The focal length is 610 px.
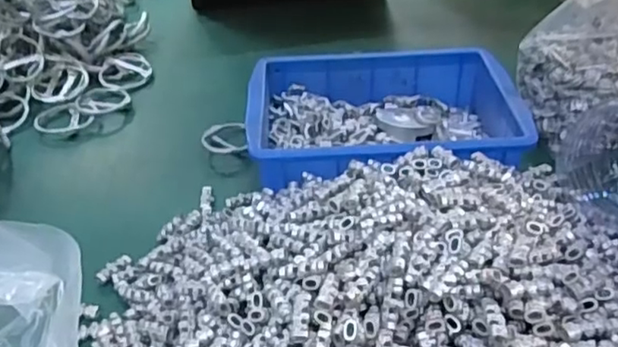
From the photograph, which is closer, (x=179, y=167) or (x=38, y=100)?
(x=179, y=167)

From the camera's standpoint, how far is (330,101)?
63.4 centimetres

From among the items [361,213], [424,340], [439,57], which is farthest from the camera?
[439,57]

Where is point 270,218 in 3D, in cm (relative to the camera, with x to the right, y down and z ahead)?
(-2.9, 3.4, 45.1)

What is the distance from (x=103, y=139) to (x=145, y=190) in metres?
0.102

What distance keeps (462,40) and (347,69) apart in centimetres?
29.4

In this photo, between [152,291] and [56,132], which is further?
[56,132]

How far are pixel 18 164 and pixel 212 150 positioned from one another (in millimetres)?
200

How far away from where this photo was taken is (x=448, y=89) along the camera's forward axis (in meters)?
0.645

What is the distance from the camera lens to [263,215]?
457 mm

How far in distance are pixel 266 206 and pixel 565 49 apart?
33.3 centimetres

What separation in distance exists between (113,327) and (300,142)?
0.794ft

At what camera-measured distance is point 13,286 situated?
1.203 feet

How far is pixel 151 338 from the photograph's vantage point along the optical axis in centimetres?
41.2

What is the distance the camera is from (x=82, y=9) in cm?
74.4

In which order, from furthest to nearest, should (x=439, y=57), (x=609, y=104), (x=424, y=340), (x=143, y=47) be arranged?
1. (x=143, y=47)
2. (x=439, y=57)
3. (x=609, y=104)
4. (x=424, y=340)

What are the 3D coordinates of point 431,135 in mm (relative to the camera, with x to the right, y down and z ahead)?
(118, -37, 581)

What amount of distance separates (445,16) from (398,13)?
0.228ft

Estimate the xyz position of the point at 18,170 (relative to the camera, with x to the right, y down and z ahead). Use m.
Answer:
(-0.295, -0.003, 0.615)

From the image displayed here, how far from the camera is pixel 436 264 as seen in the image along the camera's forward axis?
0.363m

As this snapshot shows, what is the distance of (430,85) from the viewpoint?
0.642m

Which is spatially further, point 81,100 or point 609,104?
point 81,100

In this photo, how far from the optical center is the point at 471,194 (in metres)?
0.420
